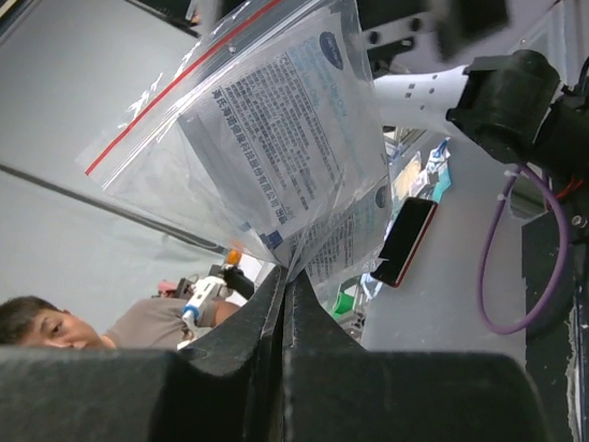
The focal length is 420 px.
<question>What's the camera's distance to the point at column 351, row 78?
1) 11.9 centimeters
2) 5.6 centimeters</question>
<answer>1</answer>
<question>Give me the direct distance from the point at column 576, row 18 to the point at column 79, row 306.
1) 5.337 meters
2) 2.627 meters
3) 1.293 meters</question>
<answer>2</answer>
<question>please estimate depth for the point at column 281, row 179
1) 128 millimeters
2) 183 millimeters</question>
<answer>1</answer>
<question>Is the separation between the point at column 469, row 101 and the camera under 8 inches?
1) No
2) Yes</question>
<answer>1</answer>
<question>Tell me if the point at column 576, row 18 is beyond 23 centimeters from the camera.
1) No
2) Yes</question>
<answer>2</answer>
